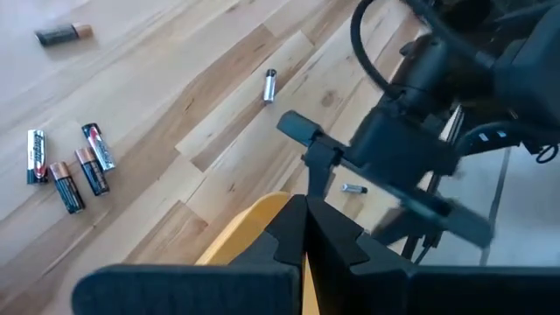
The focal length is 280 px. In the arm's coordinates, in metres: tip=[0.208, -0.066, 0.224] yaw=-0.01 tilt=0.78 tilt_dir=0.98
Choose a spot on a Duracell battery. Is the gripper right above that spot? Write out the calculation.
Duracell battery: at (66, 188)
Spot straight below the gripper: (188, 230)
Gap right in the image ≈ -0.114 m
Gap up in the image ≈ 0.034 m
Image right, in the arm's axes = (cos(yaw), sin(yaw)) = (cos(-0.01), sin(-0.01)) = (1.000, -0.010)
Image up, in the arm's axes = (-sin(yaw), cos(yaw)) = (0.010, 1.000)
Move = gap right × image right + gap up × image up = -0.114 × (1.000, -0.010) + 0.034 × (0.010, 1.000) = (-0.114, 0.035) m
Goal = tip + move = (0.208, -0.066) + (-0.114, 0.035) = (0.094, -0.031) m
Distance to move = √((-0.114)² + 0.035²) = 0.119 m
Lined up (within 0.02 m)? 0.119 ≥ 0.02, so no
